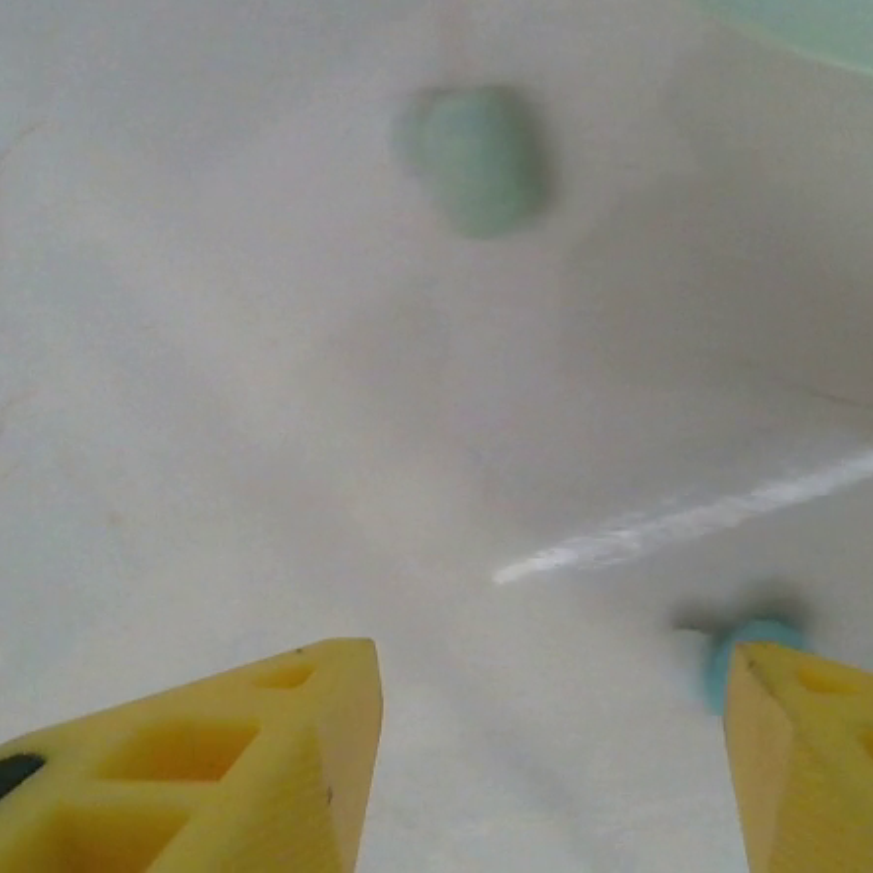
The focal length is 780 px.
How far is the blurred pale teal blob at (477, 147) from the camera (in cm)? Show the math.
Actual size ~ 2.5 cm
Opposite edges: (433, 89), (532, 218)
Size in the image = sqrt((532 - 433)**2 + (218 - 89)**2) = 163 px
Depth = focal length * actual size / size in the image = 780 * 2.5 / 163 = 12.0 cm
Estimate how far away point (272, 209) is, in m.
0.135
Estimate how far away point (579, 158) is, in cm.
11.6
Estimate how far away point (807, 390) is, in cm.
12.0
